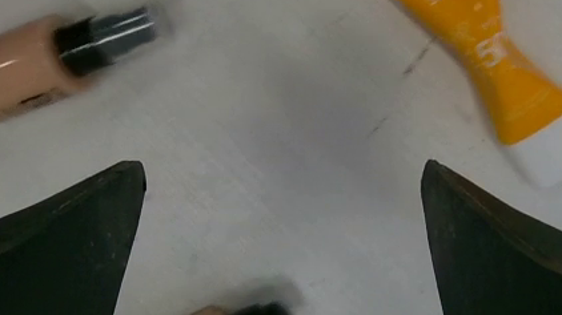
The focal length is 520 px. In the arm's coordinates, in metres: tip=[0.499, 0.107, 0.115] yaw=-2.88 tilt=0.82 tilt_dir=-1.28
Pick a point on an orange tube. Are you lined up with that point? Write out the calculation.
Orange tube: at (493, 55)
Where the gripper would land if lowered vertically: (297, 138)
Offset right in the picture ≈ 0.078 m
Offset up in the picture ≈ 0.038 m
Picture right, in the arm's axes = (cos(yaw), sin(yaw)) = (cos(-2.88), sin(-2.88)) = (-0.966, -0.259)
Picture up, in the arm's axes = (-sin(yaw), cos(yaw)) = (0.259, -0.966)
Move = offset right × picture right + offset up × picture up = 0.078 × (-0.966, -0.259) + 0.038 × (0.259, -0.966) = (-0.066, -0.057) m
Goal = tip + move = (0.499, 0.107) + (-0.066, -0.057) = (0.433, 0.050) m
Distance to move = √((-0.066)² + (-0.057)²) = 0.087 m
Lined up (within 0.02 m)? 0.087 ≥ 0.02, so no
